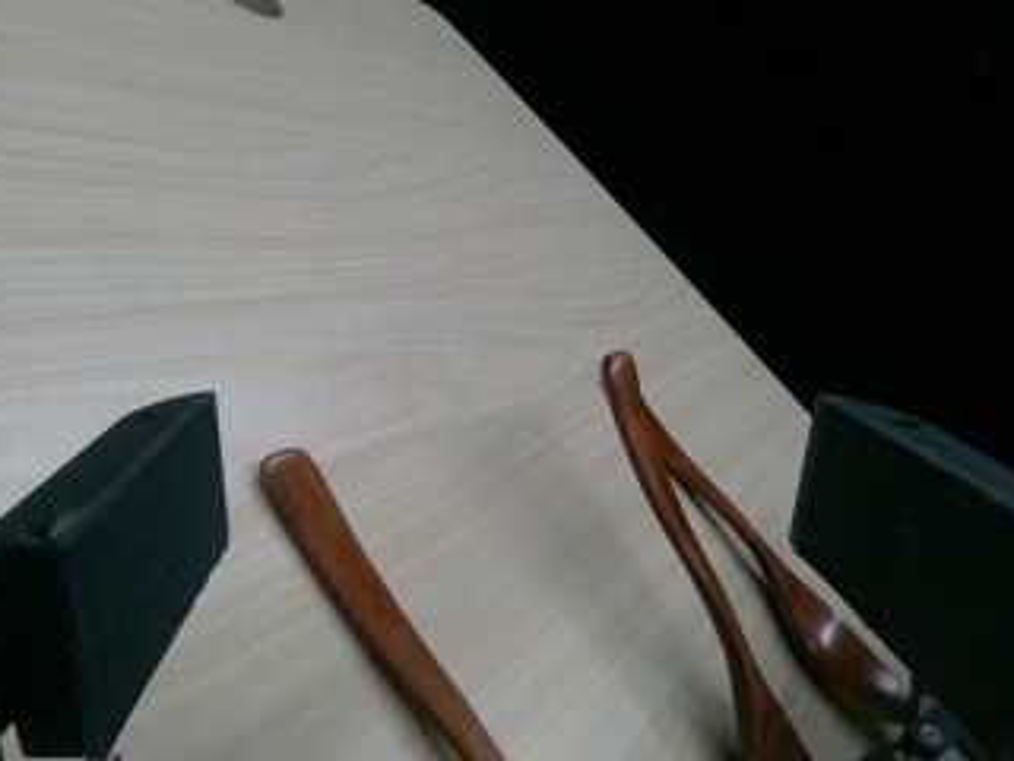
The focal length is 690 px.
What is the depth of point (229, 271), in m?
0.235
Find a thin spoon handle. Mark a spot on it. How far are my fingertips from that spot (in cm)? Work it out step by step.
Where the fingertips would meet: at (508, 426), depth ~ 11.4 cm
Thin spoon handle: at (302, 499), depth ~ 18.4 cm
Forward = object depth - fingertip depth = 18.4 - 11.4 = 7.0 cm
Right of the fingertips ~ -4.9 cm
Down from the fingertips ~ 2.4 cm
Distance = sqrt(forward**2 + right**2 + down**2) = sqrt(7.0**2 + (-4.9)**2 + 2.4**2) = 8.9 cm
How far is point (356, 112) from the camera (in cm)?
37.4
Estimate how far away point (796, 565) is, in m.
0.328
